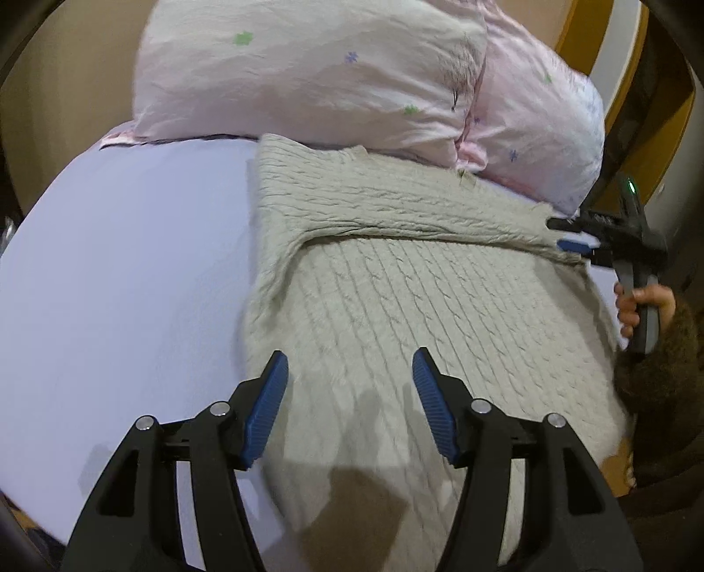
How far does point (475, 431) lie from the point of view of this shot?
I'd say 6.7 centimeters.
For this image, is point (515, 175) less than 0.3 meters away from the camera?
no
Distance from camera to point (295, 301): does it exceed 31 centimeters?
no
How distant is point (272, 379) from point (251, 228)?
About 13.3 centimeters.
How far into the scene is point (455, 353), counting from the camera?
16.9 centimeters from the camera.
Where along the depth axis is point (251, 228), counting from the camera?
I'd estimate 19.3 centimeters.
